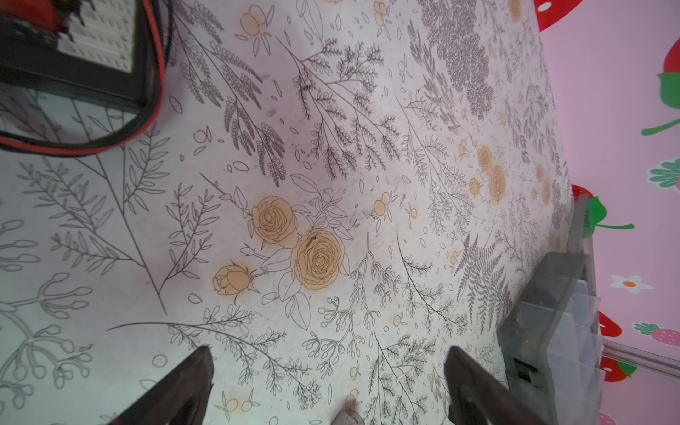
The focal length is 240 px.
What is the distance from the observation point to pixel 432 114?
0.227m

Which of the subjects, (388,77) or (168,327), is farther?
(388,77)

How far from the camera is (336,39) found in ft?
0.549

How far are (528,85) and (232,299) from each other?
455mm

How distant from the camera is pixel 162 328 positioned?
11.9 cm

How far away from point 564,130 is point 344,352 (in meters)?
0.546

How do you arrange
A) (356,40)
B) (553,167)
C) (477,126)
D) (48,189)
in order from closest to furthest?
(48,189)
(356,40)
(477,126)
(553,167)

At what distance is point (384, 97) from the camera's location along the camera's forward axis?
0.193 m

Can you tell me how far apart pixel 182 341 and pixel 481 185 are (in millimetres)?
314

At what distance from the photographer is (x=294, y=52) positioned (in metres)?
0.151

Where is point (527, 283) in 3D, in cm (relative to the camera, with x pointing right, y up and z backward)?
(29.5, -8.5, -35.7)

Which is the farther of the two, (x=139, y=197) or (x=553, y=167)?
(x=553, y=167)

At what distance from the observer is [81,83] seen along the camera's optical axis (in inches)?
3.54

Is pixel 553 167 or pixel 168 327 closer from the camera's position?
pixel 168 327

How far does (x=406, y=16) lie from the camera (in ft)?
0.669

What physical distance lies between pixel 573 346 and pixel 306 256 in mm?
372

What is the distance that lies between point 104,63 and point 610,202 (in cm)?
74.8

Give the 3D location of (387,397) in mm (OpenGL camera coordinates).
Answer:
(49, -141, -206)

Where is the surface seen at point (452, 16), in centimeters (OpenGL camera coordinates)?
(12.2, 19.4, -24.0)

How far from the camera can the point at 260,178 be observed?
142 millimetres

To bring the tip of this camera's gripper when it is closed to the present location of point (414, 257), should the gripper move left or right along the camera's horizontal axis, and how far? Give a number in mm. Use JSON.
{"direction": "right", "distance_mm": 77}

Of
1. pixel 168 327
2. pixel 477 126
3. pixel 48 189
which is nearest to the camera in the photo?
pixel 48 189

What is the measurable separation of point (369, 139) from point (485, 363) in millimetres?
300

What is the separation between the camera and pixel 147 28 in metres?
0.092

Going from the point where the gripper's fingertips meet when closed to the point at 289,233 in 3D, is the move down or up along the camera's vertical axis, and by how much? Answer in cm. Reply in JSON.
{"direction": "up", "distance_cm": 4.4}

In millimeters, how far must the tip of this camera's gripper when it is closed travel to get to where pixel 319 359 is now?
84

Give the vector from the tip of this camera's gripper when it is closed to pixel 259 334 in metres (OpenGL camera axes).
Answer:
(-0.043, -0.012, -0.051)
